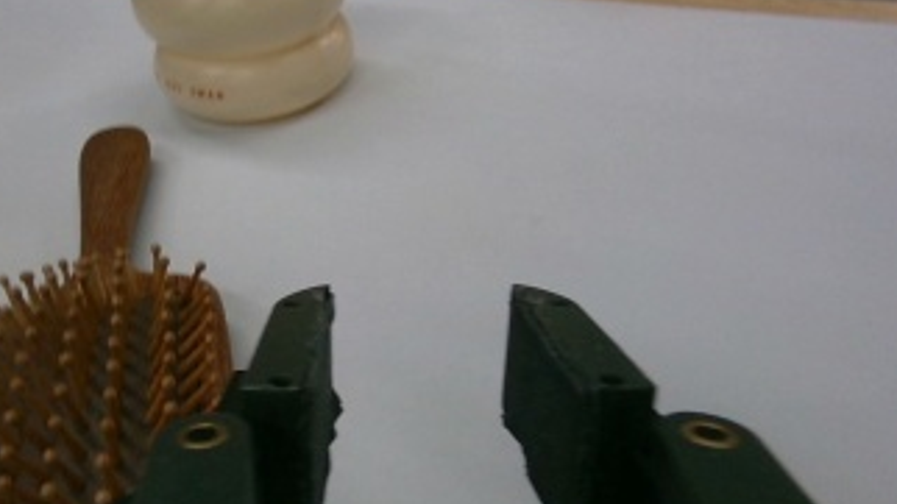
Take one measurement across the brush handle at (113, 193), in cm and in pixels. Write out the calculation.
Actual size: about 2.4 cm
Endpoints: (82, 193), (143, 193)
Apparent size = 143 - 82 = 61 px
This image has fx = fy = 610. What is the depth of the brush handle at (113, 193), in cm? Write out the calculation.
Depth = focal length * actual size / apparent size = 610 * 2.4 / 61 = 24.0 cm
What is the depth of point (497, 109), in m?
0.289
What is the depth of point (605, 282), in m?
0.202
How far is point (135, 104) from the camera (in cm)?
32.7
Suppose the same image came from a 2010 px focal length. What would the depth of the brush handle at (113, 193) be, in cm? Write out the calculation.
Depth = focal length * actual size / apparent size = 2010 * 2.4 / 61 = 79.1 cm
